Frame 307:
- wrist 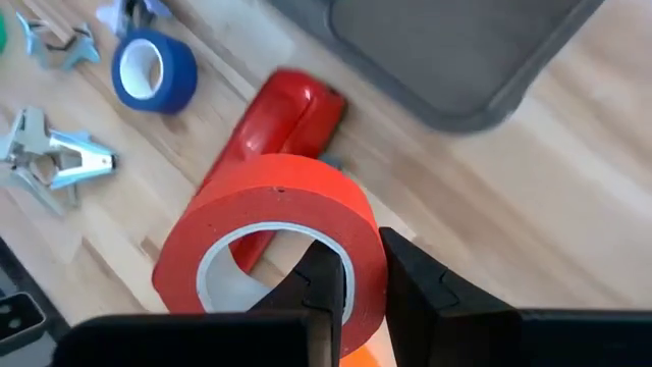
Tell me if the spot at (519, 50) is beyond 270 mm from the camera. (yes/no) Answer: No.
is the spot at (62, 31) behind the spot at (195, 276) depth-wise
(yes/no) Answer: Yes.
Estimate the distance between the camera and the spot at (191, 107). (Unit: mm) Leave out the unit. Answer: 262
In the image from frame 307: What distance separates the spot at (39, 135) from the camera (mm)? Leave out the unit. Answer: 305
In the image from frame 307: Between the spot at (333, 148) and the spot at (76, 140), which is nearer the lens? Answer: spot at (333, 148)
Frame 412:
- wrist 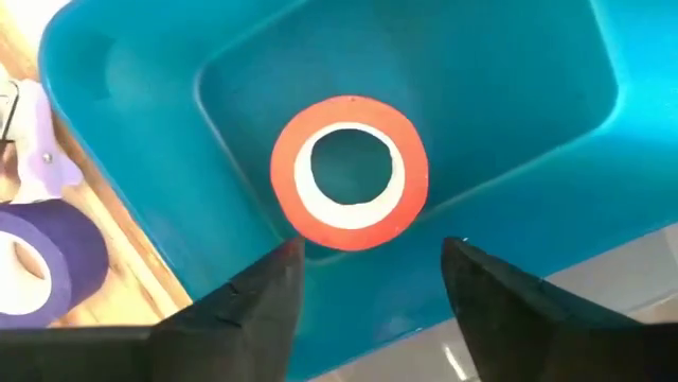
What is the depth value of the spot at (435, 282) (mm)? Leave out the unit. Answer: 123
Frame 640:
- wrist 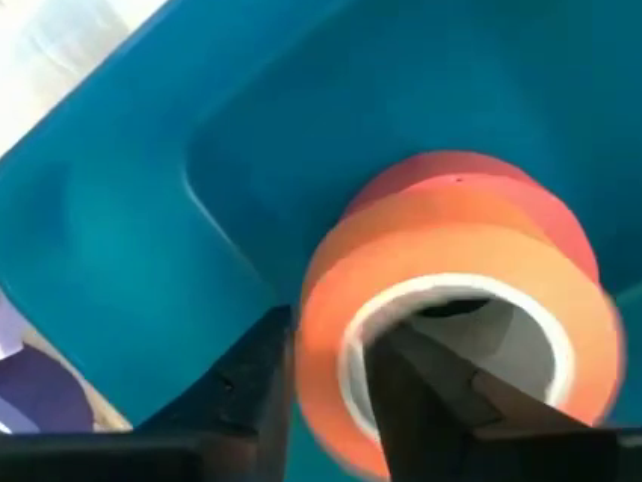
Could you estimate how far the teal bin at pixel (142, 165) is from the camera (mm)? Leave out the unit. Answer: 121
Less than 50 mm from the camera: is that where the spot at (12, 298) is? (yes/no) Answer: No.
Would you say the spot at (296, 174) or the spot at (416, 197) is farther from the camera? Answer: spot at (296, 174)
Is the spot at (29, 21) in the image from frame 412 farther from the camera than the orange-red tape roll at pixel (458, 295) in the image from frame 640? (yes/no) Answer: Yes.
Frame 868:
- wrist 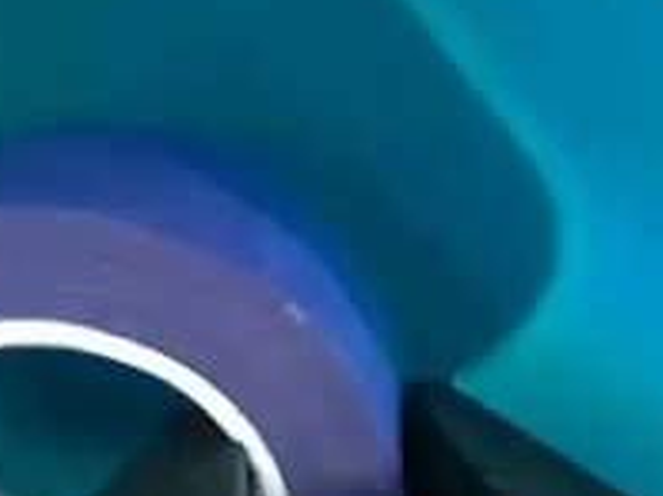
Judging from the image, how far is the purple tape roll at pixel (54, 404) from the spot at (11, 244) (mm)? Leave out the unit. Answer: 47
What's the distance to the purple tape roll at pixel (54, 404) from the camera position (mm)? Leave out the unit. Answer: 130
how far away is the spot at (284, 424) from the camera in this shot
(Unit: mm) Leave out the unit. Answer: 91
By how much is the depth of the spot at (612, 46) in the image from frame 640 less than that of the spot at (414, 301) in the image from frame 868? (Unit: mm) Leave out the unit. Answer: 26
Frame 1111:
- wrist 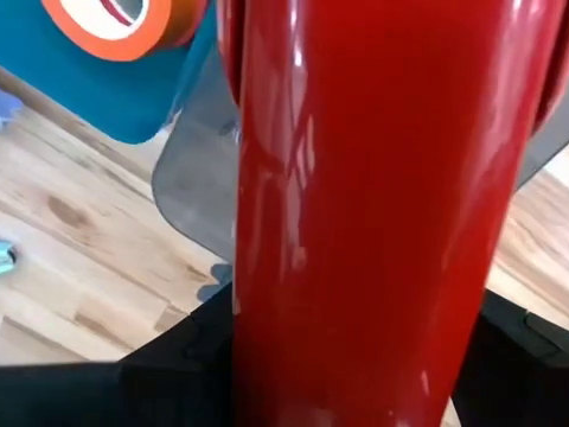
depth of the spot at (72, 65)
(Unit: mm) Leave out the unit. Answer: 199
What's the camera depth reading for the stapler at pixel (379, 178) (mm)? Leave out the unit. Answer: 51
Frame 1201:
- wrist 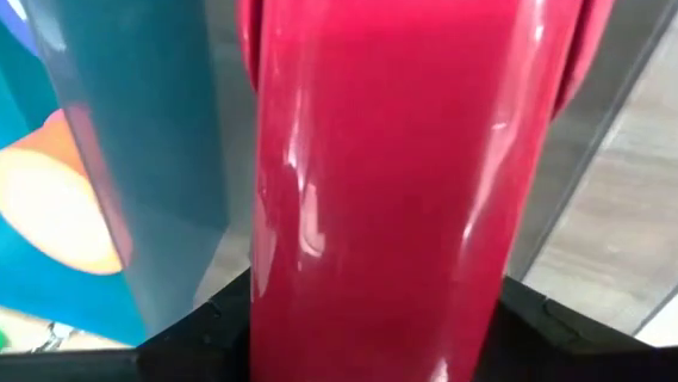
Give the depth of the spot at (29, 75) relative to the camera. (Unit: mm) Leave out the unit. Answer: 186
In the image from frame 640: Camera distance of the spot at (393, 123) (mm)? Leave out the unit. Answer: 130
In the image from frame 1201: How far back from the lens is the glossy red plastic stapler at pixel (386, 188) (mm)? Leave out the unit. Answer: 57
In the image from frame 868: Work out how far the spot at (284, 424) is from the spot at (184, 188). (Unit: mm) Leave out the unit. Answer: 27
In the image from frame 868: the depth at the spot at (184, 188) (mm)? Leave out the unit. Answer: 104
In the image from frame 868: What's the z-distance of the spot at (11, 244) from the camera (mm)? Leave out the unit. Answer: 88
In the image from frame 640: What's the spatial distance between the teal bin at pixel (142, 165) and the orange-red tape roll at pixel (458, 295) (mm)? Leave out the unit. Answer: 82
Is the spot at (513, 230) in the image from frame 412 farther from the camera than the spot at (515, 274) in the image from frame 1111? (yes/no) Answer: No.
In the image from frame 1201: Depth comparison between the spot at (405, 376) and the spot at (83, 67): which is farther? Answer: spot at (83, 67)
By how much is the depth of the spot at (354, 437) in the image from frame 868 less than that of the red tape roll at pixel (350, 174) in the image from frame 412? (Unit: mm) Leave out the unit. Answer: 70
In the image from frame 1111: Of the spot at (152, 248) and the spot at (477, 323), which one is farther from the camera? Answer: spot at (152, 248)
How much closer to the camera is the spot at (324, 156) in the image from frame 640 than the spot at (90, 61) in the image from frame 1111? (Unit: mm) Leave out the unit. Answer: 71
